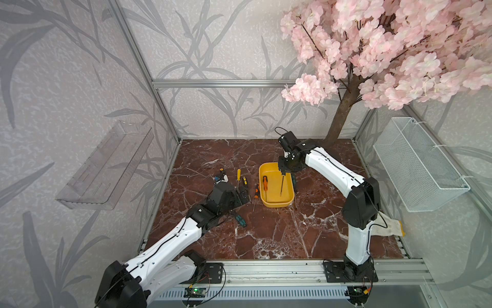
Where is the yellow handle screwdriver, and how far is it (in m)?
(238, 172), 1.047 m
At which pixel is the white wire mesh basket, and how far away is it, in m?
(419, 169), 0.643 m
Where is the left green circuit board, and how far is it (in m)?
(196, 293), 0.713 m
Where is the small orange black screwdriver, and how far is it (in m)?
(257, 187), 0.985 m
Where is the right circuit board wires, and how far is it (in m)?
(358, 295), 0.730 m
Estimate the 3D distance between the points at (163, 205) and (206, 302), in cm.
47.3
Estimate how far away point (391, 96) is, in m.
0.528
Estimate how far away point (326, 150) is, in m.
1.072
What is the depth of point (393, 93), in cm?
52.4
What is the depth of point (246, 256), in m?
0.791
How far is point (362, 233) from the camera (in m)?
0.549
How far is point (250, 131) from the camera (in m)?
1.231
